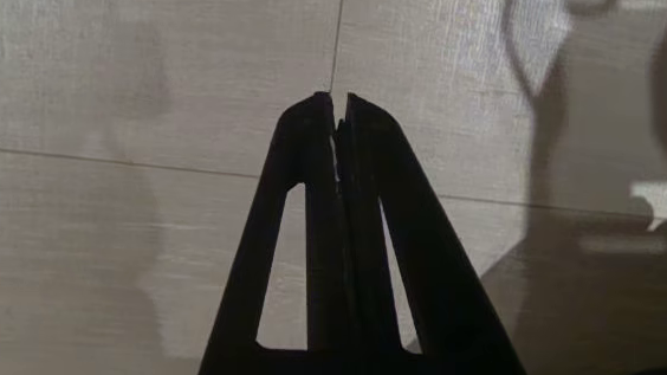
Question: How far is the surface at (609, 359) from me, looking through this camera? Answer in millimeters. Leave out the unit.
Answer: 563

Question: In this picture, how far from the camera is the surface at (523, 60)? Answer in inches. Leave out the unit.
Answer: 20.0

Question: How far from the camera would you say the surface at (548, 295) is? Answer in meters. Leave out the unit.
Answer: 0.548

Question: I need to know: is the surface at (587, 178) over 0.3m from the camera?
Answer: Yes

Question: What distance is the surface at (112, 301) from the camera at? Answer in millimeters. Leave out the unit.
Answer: 531

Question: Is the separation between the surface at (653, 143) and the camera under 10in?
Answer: No

